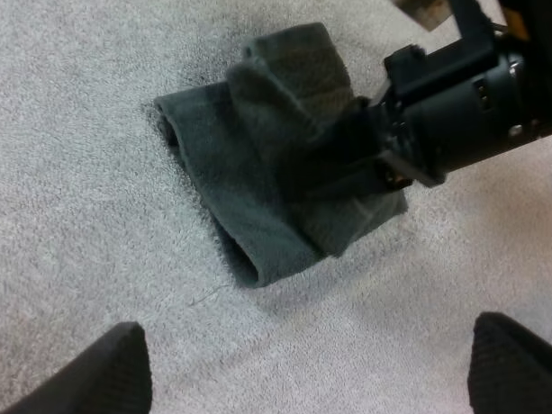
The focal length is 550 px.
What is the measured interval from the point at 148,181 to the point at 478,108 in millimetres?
192

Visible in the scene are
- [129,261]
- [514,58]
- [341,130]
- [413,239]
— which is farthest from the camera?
[413,239]

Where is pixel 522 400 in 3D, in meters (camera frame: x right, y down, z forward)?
(0.037, 0.029, 0.081)

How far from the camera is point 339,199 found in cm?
31.7

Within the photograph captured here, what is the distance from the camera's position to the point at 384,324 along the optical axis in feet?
1.270

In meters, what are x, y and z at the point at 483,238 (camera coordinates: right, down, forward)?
(0.175, 0.026, 0.461)

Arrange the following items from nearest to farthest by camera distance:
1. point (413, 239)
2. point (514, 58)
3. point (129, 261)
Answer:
point (514, 58), point (129, 261), point (413, 239)

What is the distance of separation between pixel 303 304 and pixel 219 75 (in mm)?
167

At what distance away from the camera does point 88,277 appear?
0.302 m

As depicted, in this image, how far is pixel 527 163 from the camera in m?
0.521

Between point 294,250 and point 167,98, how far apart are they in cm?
12.4

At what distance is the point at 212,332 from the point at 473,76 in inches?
7.86

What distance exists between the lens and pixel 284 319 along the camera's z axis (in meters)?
0.351

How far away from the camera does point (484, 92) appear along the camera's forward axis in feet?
0.801

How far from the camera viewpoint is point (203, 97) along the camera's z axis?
350mm

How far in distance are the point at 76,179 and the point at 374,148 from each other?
6.63 inches

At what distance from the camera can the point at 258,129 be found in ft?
1.111

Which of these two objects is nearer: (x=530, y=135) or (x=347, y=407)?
(x=530, y=135)

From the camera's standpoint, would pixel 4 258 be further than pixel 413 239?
No

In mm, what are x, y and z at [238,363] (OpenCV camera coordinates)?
(-23, 94, 328)

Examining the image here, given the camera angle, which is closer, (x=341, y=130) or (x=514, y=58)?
(x=514, y=58)

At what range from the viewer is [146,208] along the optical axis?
1.080ft

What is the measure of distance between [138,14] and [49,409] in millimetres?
337
